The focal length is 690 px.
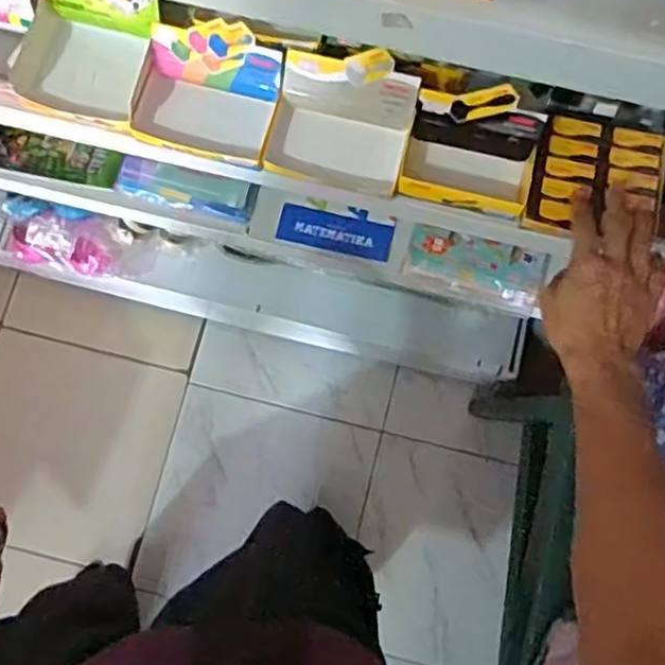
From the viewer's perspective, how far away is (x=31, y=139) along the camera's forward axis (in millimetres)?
993

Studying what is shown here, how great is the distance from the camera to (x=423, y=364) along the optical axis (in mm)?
1267

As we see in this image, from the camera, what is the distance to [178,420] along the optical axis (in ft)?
4.515

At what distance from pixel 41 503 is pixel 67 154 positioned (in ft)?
2.332

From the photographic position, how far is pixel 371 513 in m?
1.361

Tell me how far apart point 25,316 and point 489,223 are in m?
0.982

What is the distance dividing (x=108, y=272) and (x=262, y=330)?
1.004 feet

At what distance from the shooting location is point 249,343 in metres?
1.371

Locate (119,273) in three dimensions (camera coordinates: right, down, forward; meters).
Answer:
(-0.376, -0.105, 1.225)

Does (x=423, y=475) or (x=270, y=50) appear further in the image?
(x=423, y=475)

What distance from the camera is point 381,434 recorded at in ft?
4.500

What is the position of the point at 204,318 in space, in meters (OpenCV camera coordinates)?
(-0.256, -0.027, 1.384)

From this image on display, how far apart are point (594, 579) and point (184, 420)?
1.028m

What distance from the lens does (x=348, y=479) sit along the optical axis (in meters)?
1.366

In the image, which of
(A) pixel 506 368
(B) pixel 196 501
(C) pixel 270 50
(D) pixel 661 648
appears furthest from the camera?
(B) pixel 196 501

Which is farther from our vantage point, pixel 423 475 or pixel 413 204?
pixel 423 475

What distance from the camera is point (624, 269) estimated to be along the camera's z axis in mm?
598

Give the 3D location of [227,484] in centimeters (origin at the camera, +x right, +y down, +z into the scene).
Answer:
(-20.4, 29.5, 135.2)

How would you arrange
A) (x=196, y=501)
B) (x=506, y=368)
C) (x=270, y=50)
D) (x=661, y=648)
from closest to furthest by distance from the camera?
(x=661, y=648)
(x=270, y=50)
(x=506, y=368)
(x=196, y=501)

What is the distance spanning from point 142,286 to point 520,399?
28.96 inches

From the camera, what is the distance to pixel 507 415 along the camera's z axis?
1.321 metres

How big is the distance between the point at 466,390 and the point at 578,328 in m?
0.769

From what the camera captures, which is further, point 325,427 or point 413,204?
point 325,427
